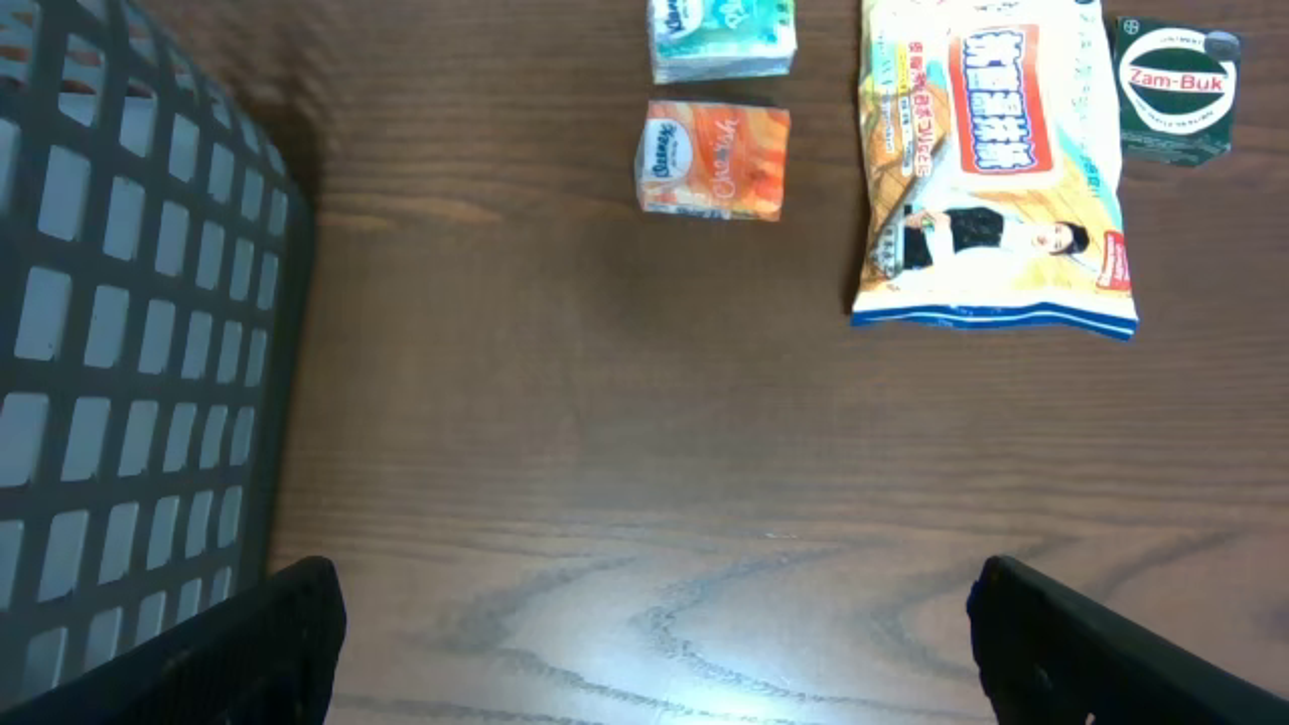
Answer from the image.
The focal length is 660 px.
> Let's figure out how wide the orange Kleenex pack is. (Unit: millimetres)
74 millimeters
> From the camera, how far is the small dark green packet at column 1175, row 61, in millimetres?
322 millimeters
